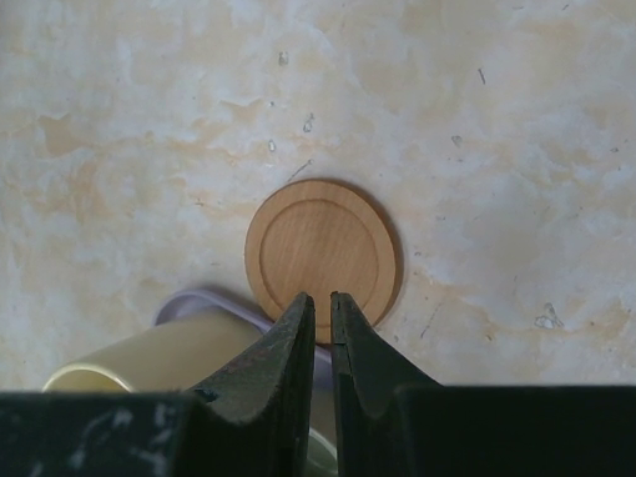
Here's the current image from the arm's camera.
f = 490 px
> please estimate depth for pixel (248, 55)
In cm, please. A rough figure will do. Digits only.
27
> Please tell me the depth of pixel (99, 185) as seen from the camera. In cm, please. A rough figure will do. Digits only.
33
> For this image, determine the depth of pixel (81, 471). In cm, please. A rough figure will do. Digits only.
3
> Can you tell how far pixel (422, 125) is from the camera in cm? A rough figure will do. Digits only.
24
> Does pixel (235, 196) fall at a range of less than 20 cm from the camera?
Nope.
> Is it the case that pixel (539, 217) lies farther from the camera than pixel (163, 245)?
Nope.
